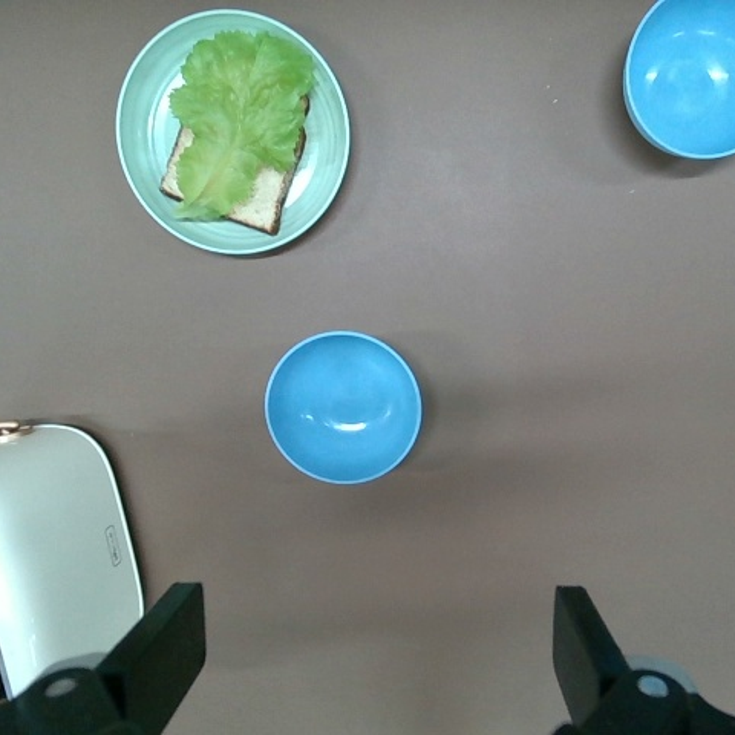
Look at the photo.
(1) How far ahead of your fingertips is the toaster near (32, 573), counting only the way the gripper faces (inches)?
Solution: Approximately 10.4 in
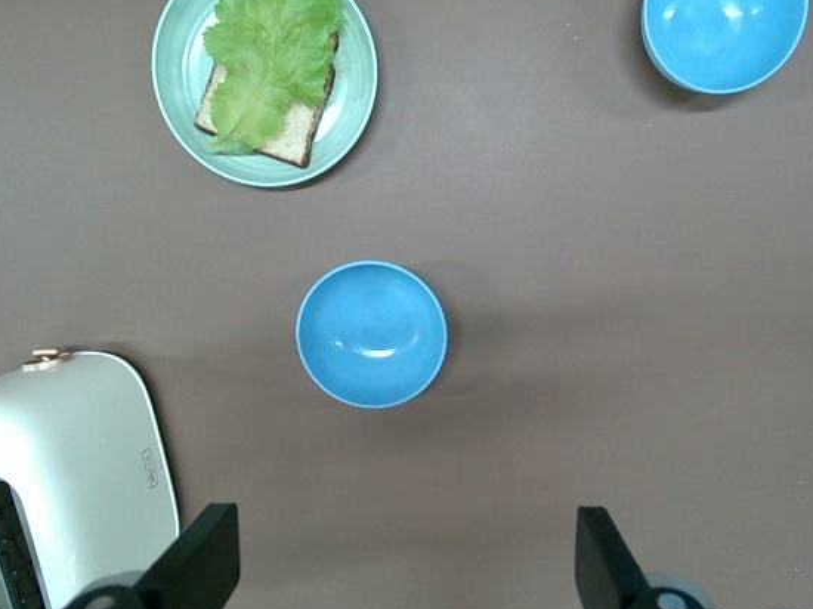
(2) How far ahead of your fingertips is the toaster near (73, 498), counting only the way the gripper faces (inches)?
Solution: Approximately 10.4 in
